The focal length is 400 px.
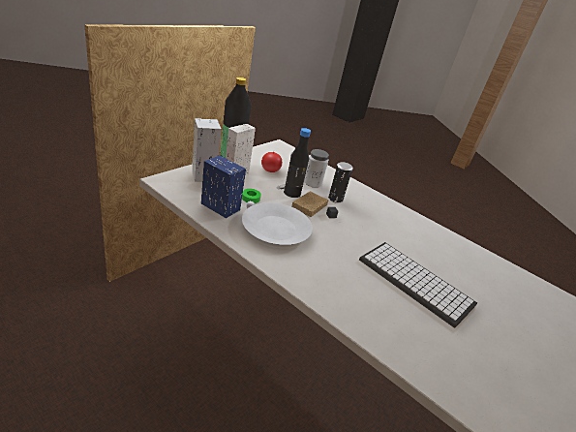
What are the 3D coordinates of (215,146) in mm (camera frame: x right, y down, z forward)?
(-230, -221, 1287)

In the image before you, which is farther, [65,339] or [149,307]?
[149,307]

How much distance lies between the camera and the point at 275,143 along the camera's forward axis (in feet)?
5.595

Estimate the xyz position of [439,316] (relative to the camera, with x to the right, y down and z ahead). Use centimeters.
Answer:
(37.7, 24.9, 100.6)

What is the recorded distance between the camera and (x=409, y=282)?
3.532 ft

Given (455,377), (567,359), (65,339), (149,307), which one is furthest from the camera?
(149,307)

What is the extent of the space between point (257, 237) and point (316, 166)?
0.412 meters

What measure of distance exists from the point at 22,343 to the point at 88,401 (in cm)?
35.0

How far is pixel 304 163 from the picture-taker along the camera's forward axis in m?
1.297

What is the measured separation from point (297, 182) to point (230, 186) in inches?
10.80

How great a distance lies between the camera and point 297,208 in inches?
51.16

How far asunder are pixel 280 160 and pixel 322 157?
0.163m

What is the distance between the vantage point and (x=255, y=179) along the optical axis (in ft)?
4.658

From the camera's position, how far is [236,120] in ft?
4.412

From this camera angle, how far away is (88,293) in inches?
65.22

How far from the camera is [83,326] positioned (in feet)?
5.000

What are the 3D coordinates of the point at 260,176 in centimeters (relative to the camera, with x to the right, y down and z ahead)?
(-9.6, -14.1, 144.5)

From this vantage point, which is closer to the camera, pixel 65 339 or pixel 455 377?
pixel 455 377

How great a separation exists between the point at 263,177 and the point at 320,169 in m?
0.206

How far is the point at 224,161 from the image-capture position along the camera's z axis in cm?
117.6

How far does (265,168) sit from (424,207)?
66.72 inches

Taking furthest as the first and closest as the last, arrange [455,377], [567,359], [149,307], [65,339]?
1. [149,307]
2. [65,339]
3. [567,359]
4. [455,377]
